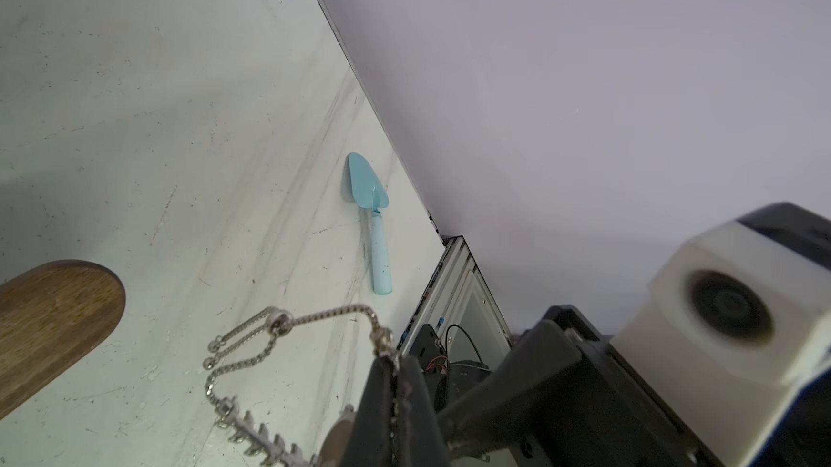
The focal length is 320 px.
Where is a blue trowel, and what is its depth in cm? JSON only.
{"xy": [372, 198], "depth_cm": 46.4}
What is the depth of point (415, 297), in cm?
52.8
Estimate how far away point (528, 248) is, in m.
0.634
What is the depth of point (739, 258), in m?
0.091
